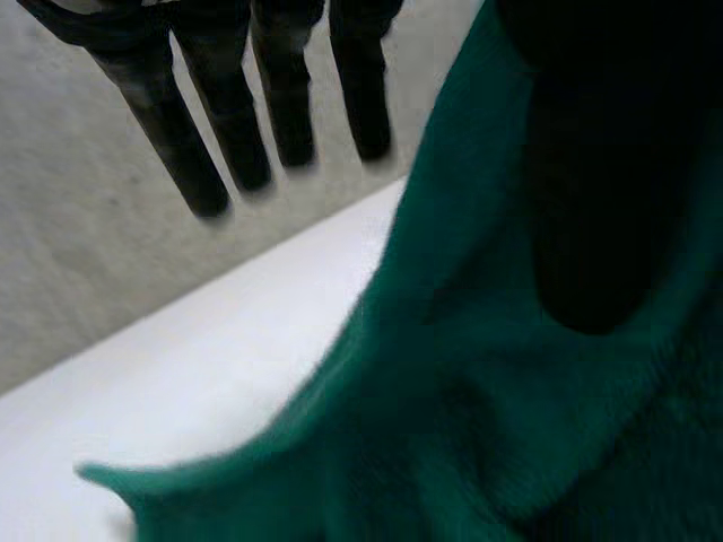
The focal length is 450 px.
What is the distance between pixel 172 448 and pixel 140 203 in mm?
406

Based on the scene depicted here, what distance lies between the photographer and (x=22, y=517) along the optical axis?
0.271m

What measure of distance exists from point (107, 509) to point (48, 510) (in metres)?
0.051

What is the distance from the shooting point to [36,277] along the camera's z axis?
1.696 feet

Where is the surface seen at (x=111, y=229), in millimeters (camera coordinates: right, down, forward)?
(-323, -58, 567)

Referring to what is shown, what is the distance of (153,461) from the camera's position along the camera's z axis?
279 millimetres

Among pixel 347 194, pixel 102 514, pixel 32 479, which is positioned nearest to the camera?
pixel 102 514

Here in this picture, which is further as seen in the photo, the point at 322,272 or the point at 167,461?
the point at 322,272

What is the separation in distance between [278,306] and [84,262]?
27.9cm

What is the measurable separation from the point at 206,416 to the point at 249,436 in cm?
5.4

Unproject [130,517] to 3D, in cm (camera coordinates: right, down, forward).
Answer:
(-12.6, 13.2, 23.8)

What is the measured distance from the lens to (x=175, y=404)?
33.7 cm

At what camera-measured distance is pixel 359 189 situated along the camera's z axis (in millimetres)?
841

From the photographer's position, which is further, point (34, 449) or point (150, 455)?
point (34, 449)

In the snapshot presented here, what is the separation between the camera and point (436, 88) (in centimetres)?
97.0

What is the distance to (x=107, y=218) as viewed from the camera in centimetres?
56.3

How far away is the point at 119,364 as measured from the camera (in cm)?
46.0
